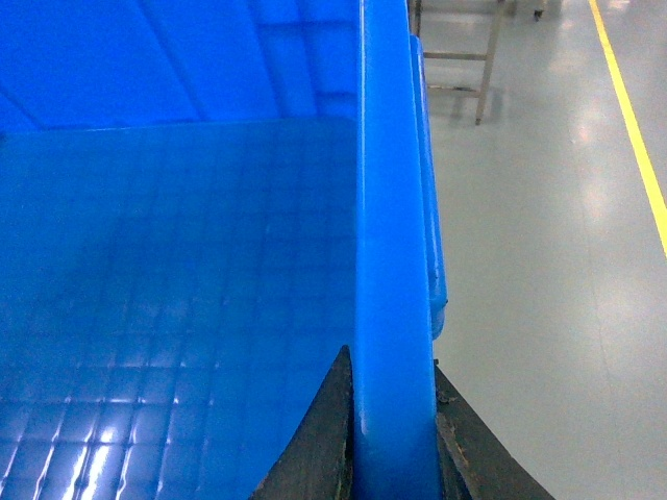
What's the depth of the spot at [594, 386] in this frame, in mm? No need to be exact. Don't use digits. One thousand one hundred seventy-five millimetres.
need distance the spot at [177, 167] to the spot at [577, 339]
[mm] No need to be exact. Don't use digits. One thousand three hundred fifty-eight millimetres.
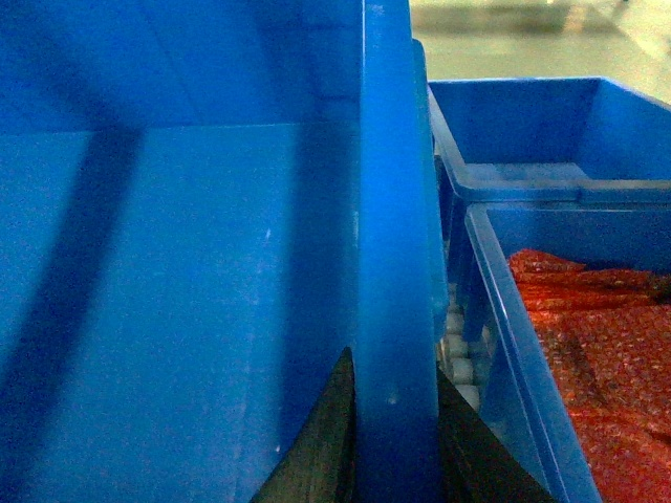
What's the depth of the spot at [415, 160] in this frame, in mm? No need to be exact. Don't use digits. One hundred three millimetres.
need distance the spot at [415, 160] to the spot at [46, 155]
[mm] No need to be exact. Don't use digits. Three hundred thirty-eight millimetres.
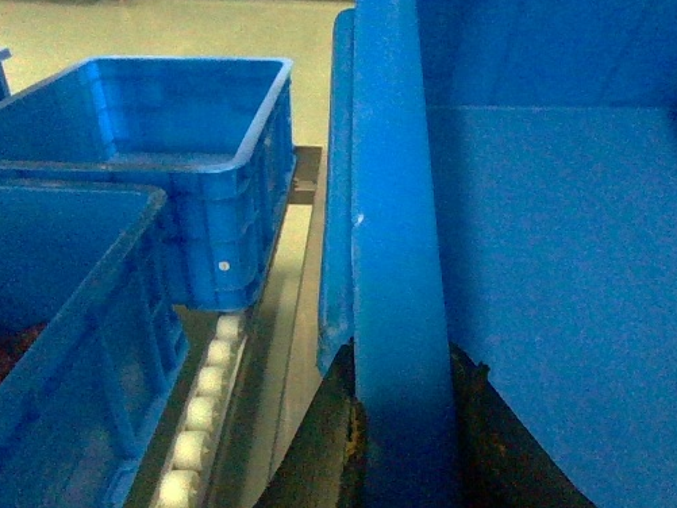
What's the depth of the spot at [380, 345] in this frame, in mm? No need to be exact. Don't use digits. Eighty-four millimetres.
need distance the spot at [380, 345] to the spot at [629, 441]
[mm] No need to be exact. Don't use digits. Two hundred millimetres.
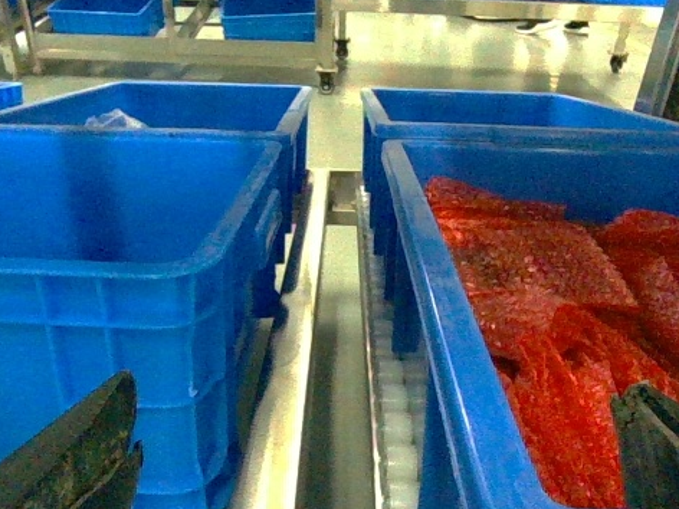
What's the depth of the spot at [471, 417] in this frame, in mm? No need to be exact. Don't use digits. One hundred eighty-seven millimetres.
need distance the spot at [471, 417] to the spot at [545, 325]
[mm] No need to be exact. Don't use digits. Two hundred seven millimetres.
